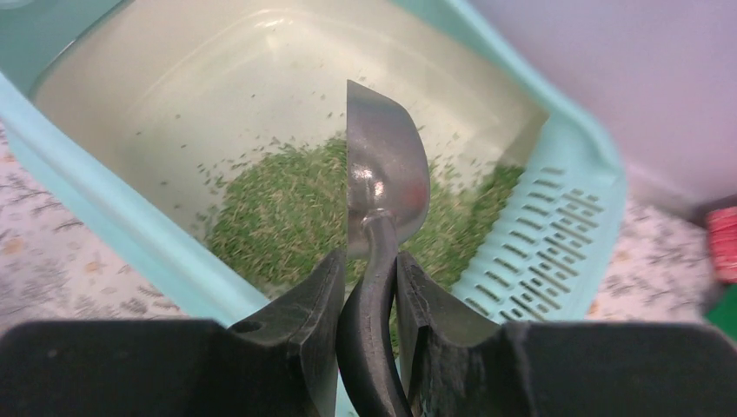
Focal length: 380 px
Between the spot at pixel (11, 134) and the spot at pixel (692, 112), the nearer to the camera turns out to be the spot at pixel (11, 134).
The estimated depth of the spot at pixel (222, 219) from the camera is 36.9 cm.
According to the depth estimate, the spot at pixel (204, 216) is 37.1 cm from the camera.
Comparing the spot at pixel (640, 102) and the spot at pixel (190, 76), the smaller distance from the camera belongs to the spot at pixel (640, 102).
